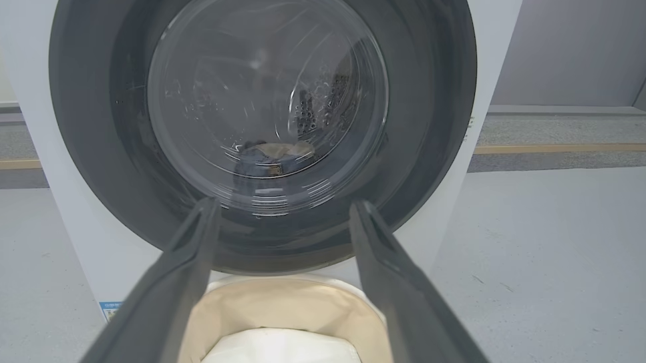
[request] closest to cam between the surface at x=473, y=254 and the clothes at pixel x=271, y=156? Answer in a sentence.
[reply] That's the clothes at pixel x=271, y=156.
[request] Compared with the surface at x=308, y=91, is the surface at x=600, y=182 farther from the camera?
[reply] yes
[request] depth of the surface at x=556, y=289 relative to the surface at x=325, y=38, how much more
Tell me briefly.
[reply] 18in behind.
